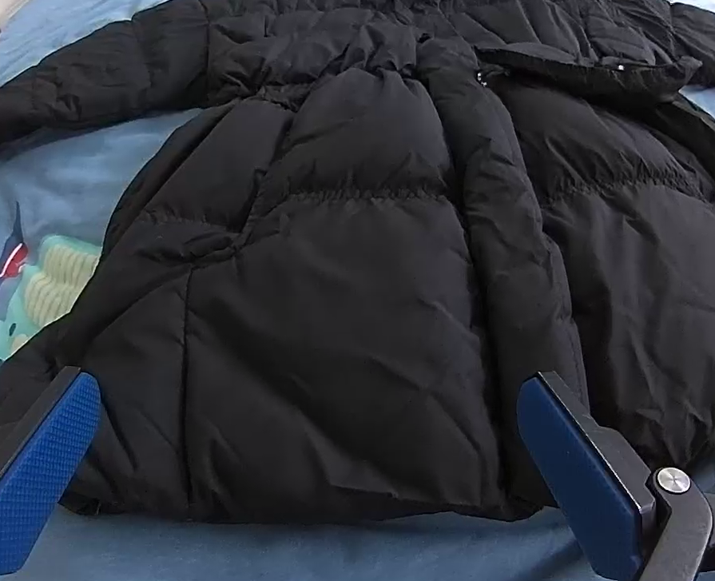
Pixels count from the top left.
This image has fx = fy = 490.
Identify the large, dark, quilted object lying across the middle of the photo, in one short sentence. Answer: It is a black puffer coat.
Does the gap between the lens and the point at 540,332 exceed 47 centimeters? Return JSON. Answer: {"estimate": false}
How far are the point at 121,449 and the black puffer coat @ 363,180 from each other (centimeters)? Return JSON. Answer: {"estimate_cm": 19.8}
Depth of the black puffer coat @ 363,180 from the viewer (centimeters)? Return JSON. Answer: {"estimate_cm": 28.3}
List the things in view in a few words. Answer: Black puffer coat, patterned blue fabric, gripper jaws
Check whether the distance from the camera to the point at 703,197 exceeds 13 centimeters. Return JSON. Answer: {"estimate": true}
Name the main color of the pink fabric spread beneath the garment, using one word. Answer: Blue
